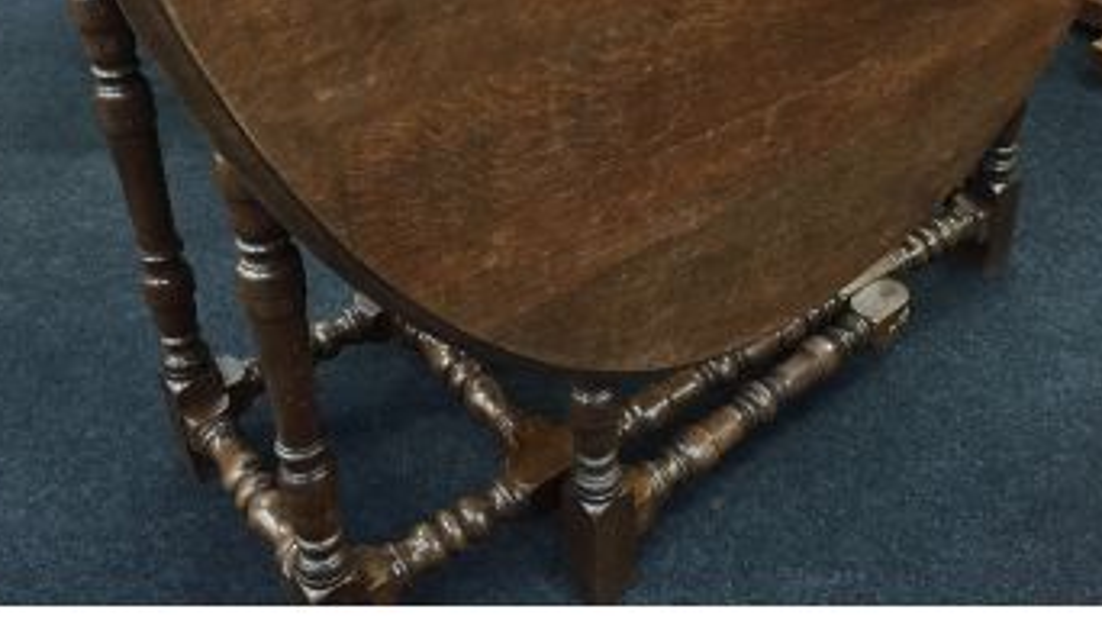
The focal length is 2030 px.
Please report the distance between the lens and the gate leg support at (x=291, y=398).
2.02 m

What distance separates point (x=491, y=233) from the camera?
1.90 m

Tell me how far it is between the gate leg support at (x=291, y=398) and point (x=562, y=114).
0.41 m

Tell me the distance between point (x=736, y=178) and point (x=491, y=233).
0.31 m

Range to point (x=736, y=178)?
2.09 m

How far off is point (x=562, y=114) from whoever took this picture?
1.90 m

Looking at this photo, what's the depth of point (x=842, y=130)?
2.17 m

